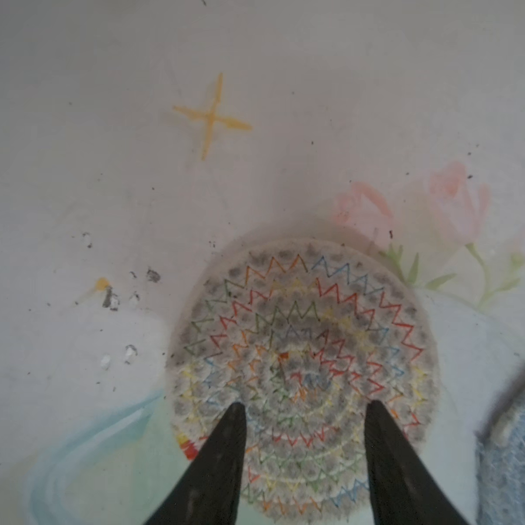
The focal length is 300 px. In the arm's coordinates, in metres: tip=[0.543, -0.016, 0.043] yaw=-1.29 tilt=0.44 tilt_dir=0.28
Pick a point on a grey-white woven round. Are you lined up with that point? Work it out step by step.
Grey-white woven round: pixel (302, 346)
Going straight down, the gripper lands at: (304, 389)
Offset right in the image ~ 0.000 m
Offset up in the image ~ 0.017 m
Image right, in the arm's axes = (cos(yaw), sin(yaw)) = (cos(-1.29), sin(-1.29)) = (0.277, -0.961)
Image up, in the arm's axes = (-sin(yaw), cos(yaw)) = (0.961, 0.277)
Move = offset right * image right + offset up * image up = 0.000 * (0.277, -0.961) + 0.017 * (0.961, 0.277) = (0.016, 0.005) m
New position = tip + move = (0.543, -0.016) + (0.016, 0.005) = (0.559, -0.011) m
Distance to move = sqrt(0.016**2 + 0.005**2) = 0.017 m
Lined up (within 0.02 m)? 0.017 < 0.02, so yes
